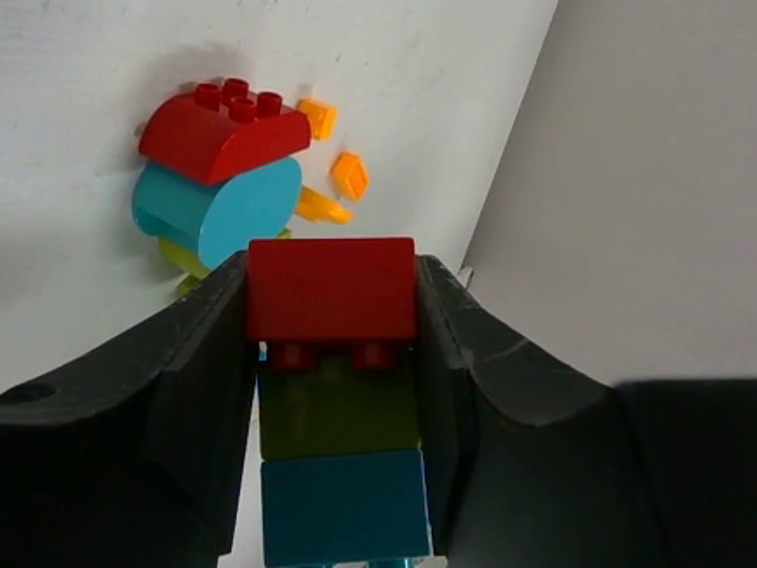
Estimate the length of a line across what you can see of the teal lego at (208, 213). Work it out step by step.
Real size ≈ 6.4 cm
Opposite edges: (133, 217), (293, 210)
Size in pixels = √((293 − 133)² + (217 − 210)²) = 160 px
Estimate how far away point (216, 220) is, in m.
0.236
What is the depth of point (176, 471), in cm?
7.9
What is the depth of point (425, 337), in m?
0.113
